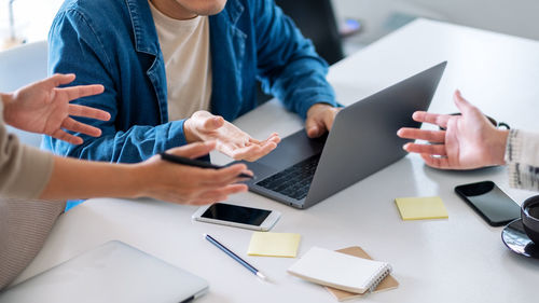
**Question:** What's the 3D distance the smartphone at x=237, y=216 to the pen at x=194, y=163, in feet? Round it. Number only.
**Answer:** 1

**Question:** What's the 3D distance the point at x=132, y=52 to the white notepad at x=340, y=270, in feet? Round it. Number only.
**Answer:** 2

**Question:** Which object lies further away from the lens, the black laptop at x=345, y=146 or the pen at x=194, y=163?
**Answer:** black laptop

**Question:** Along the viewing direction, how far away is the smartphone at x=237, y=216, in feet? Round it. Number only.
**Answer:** 5

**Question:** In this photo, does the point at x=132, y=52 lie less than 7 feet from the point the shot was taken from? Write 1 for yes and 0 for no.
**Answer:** 1

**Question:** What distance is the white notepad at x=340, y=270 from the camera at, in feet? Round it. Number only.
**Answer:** 4

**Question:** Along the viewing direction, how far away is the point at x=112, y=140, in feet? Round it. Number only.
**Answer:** 5

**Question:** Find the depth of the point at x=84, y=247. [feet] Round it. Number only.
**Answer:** 5

